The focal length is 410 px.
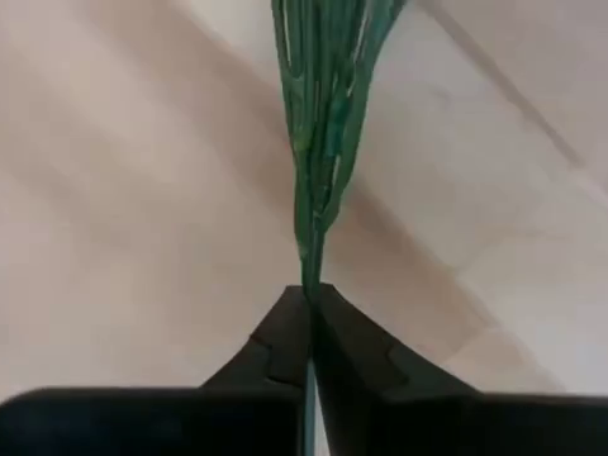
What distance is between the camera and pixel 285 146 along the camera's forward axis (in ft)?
0.41

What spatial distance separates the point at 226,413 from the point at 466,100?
115mm

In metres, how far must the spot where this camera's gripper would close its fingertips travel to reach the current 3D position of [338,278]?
0.03

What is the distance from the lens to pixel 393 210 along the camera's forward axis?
0.423 ft

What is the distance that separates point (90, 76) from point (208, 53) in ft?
0.13

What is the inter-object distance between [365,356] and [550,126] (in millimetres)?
95

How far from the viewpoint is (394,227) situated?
0.13 m

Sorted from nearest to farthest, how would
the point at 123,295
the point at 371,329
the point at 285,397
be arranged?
the point at 285,397
the point at 371,329
the point at 123,295

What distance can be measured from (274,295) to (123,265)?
5.3 centimetres

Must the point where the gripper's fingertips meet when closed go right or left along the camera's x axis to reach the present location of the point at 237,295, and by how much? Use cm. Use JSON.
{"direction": "left", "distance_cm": 2.5}

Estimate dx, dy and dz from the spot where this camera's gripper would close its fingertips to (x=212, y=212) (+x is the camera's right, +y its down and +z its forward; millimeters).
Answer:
(-32, -24, 22)

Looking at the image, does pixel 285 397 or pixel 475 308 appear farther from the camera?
pixel 475 308

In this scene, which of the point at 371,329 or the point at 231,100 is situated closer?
the point at 371,329

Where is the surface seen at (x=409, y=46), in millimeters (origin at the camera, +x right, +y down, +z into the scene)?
(30, -52, 119)

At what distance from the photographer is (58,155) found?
13.0 centimetres

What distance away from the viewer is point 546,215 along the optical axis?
0.13 m

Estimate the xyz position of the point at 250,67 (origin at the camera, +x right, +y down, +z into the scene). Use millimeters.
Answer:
(-16, -48, 122)

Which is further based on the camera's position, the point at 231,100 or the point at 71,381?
the point at 71,381

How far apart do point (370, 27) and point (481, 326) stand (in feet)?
0.32

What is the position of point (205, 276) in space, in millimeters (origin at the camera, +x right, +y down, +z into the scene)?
(-33, 16, 136)

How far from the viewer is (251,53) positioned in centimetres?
12.1

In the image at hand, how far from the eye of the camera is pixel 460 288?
0.13m

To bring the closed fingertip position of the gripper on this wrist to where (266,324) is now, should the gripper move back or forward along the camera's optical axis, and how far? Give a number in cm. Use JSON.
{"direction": "back", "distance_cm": 3.0}

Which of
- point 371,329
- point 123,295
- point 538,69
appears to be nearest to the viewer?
point 371,329

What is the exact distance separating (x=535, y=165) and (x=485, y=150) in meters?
0.01

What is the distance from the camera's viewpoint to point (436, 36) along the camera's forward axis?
118 mm

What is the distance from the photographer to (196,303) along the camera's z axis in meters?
0.14
